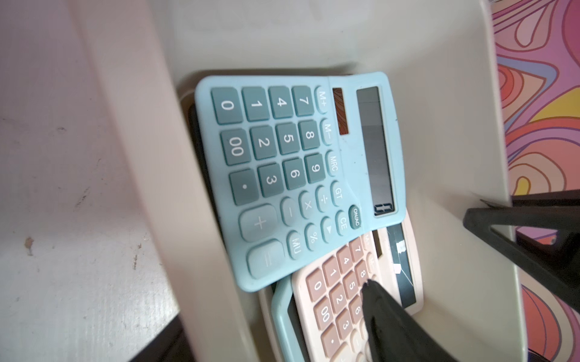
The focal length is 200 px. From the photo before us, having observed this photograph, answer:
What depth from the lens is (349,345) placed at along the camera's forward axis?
149mm

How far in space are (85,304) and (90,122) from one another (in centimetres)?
11.7

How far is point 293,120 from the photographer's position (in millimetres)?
129

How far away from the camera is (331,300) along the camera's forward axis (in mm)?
143

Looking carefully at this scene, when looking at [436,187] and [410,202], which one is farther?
[410,202]

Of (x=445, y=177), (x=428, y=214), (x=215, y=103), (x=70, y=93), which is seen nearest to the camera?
(x=215, y=103)

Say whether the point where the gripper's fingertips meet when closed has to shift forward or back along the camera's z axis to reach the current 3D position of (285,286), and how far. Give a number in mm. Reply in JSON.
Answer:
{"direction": "forward", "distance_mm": 31}

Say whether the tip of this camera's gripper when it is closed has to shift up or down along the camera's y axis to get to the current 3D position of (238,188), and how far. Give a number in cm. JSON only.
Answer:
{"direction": "up", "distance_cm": 4.5}

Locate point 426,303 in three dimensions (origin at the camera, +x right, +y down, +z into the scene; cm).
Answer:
(15.3, 13.2, 22.6)

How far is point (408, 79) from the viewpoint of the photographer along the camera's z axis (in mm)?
180

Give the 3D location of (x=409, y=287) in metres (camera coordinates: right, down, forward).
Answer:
(0.129, 0.111, 0.218)

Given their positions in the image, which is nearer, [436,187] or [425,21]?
[425,21]

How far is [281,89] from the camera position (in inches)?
4.90

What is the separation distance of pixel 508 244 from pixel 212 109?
22.7 cm

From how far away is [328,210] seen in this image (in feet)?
0.460

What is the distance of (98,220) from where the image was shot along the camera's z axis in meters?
0.141

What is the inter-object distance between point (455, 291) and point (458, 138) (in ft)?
0.475

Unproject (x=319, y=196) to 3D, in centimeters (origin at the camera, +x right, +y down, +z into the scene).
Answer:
(1.9, 1.2, 13.6)

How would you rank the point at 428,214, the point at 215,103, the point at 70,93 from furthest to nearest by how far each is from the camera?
1. the point at 428,214
2. the point at 70,93
3. the point at 215,103

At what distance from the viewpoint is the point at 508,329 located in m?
0.176

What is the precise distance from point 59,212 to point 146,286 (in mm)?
73

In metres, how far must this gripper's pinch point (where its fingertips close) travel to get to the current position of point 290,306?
0.040

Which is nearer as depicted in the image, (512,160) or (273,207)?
(273,207)

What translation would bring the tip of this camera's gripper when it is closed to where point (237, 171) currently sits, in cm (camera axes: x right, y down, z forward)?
(-2.8, -5.4, 1.2)

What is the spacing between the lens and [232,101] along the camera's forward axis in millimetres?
108

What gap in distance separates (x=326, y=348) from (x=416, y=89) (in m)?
0.205

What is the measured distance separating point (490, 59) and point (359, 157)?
10.4 centimetres
